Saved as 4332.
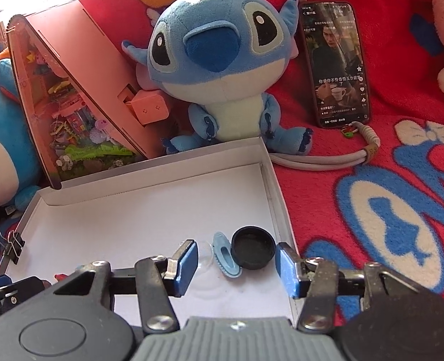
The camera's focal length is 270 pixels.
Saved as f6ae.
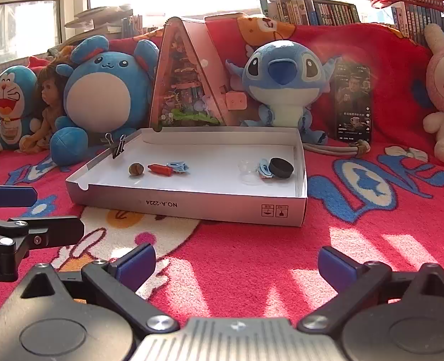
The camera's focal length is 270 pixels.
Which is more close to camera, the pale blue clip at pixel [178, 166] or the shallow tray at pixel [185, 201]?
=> The shallow tray
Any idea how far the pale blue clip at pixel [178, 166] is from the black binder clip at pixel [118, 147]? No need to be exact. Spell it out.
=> One hundred twenty-seven millimetres
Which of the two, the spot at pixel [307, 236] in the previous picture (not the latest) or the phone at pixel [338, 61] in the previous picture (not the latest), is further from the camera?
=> The phone at pixel [338, 61] in the previous picture (not the latest)
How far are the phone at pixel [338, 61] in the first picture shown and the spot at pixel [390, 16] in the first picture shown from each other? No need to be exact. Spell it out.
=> One hundred twelve millimetres
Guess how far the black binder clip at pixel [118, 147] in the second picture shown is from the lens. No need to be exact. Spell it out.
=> Four hundred twenty-three millimetres
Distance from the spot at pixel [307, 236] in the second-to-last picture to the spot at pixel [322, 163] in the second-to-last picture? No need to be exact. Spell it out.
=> Eighty-three millimetres
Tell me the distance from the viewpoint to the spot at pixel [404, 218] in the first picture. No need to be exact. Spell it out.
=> One hundred eighty-seven millimetres
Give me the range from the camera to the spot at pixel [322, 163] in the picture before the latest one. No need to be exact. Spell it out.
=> Two hundred fifty millimetres
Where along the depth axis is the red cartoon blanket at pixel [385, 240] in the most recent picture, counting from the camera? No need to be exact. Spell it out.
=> Two hundred twenty-four millimetres
